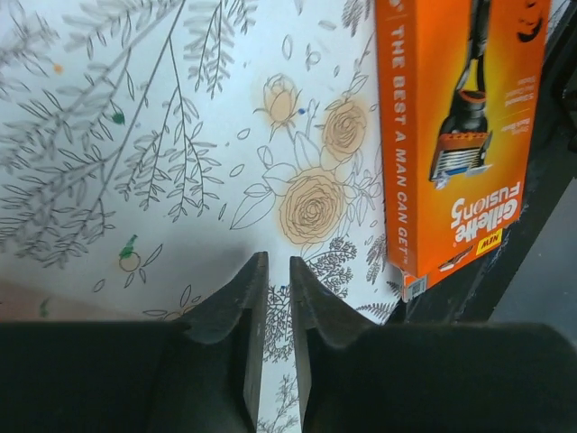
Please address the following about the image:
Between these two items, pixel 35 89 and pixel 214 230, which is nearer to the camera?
pixel 35 89

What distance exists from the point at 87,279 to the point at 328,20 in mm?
144

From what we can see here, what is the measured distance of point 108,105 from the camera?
0.120 meters

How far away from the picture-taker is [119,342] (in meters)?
0.032

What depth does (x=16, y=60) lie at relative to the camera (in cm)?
10.4

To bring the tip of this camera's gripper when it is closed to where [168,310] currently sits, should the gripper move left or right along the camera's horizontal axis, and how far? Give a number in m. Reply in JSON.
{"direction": "left", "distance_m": 0.049}

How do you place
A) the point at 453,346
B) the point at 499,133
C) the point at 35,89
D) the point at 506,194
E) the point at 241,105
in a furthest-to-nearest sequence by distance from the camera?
the point at 506,194
the point at 499,133
the point at 241,105
the point at 35,89
the point at 453,346

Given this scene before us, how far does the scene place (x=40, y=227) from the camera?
0.121 m

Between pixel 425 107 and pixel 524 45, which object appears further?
pixel 524 45

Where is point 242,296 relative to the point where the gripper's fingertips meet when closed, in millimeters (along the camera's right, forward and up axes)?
(-9, -53, -3)

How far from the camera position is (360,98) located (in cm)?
17.1

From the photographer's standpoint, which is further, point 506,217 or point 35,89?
point 506,217

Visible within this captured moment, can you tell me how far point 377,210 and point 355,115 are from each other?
2.30 inches

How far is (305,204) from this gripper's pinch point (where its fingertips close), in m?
0.039

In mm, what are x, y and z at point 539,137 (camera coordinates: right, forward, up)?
(200, 271, 64)

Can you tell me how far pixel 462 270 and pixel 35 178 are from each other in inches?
11.11

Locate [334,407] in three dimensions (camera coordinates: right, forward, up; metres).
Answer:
(0.008, 0.054, -0.029)

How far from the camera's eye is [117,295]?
5.64 inches

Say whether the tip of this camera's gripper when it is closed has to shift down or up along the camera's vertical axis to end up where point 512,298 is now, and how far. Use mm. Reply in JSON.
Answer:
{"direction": "down", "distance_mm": 59}

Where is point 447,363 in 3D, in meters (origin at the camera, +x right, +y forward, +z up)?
(0.015, 0.031, -0.013)

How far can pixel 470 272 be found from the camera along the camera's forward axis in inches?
11.24

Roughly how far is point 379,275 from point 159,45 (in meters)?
0.175

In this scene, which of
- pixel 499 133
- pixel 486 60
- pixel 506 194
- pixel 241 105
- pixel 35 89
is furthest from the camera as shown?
pixel 506 194

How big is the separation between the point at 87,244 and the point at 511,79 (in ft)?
0.727

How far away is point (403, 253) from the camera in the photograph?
20.5cm

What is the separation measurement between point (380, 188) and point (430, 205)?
2.8 cm

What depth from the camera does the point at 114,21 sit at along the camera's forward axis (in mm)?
113
